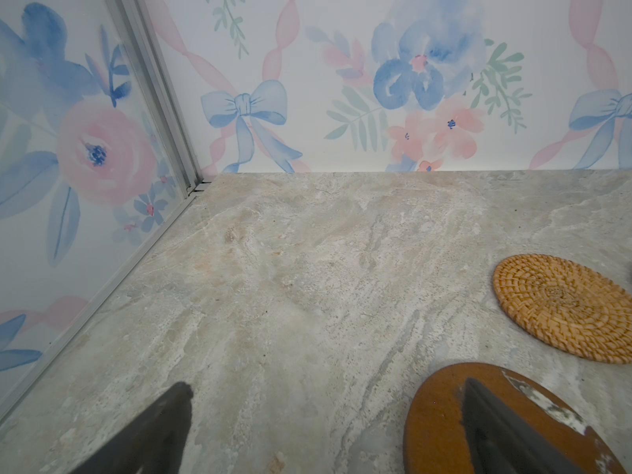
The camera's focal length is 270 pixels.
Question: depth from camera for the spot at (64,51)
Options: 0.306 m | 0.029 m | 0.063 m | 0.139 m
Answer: 0.306 m

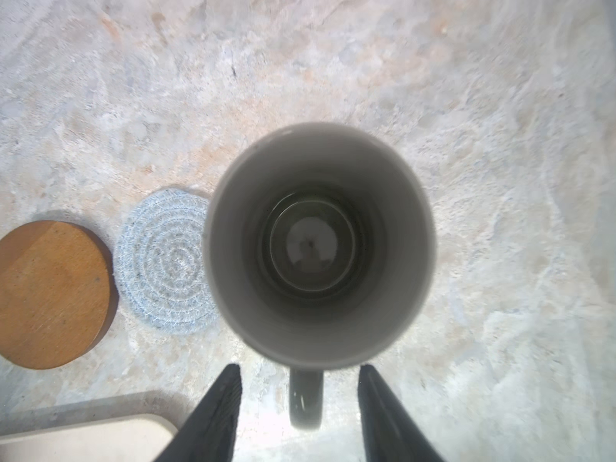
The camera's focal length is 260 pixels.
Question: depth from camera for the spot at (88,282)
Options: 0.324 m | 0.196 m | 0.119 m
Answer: 0.196 m

